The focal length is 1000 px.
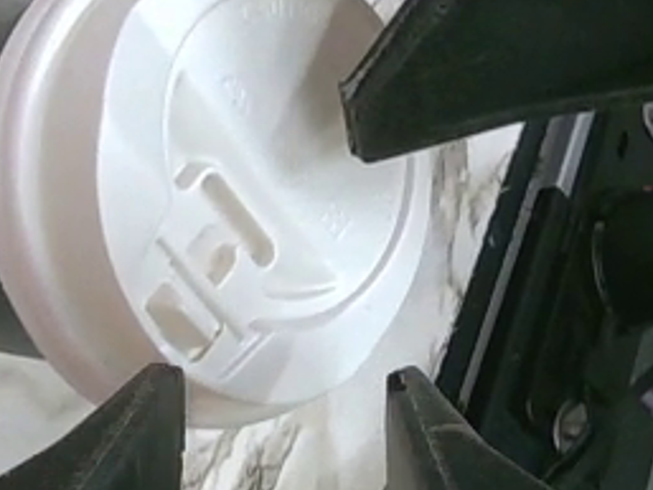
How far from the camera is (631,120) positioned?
49.5 cm

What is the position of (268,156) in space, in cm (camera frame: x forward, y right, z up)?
(17.1, -1.0, 1.5)

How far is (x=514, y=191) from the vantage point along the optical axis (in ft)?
1.431

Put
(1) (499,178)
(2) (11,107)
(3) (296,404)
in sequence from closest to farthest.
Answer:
(2) (11,107)
(3) (296,404)
(1) (499,178)

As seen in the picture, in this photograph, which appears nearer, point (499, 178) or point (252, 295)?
point (252, 295)

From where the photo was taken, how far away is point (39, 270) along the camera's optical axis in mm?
153

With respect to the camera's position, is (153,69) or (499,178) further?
(499,178)

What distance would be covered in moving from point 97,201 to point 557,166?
1.114 ft

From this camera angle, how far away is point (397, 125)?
0.532 ft

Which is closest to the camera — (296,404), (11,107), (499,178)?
(11,107)

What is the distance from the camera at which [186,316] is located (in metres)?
0.160

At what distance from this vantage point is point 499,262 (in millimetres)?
422

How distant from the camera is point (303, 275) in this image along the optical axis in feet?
0.579

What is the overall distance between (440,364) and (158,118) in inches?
9.96

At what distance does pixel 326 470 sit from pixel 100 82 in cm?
21.9

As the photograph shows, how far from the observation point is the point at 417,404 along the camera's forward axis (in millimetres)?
123

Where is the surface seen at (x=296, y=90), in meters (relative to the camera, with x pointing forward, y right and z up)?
(0.175, -0.005, 0.027)

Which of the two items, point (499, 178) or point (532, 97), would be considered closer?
point (532, 97)

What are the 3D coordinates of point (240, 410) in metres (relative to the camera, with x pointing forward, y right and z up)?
(0.172, -0.015, -0.029)

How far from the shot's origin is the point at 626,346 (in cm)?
46.6

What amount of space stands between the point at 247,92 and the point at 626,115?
0.366 metres

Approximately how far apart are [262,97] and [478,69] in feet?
0.120
